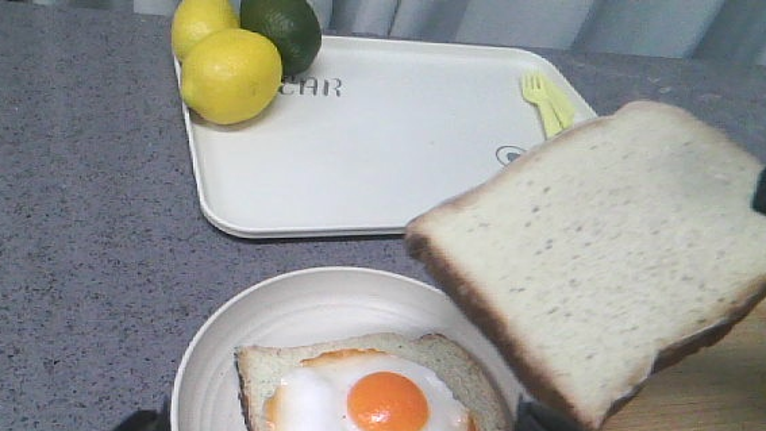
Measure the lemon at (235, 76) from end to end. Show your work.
Actual span ≈ 7.3 cm
Opposite edges: (181, 76), (280, 76)
Span in pixels = 280 - 181 = 99 px
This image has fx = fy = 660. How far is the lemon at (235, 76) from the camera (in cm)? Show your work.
Depth = focal length × actual span / span in pixels = 660 × 7.3 / 99 = 48.7 cm
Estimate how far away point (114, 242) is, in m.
0.409
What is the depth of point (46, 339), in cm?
35.2
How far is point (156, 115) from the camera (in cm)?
50.7
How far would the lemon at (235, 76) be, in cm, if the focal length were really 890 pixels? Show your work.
Depth = focal length × actual span / span in pixels = 890 × 7.3 / 99 = 65.6 cm
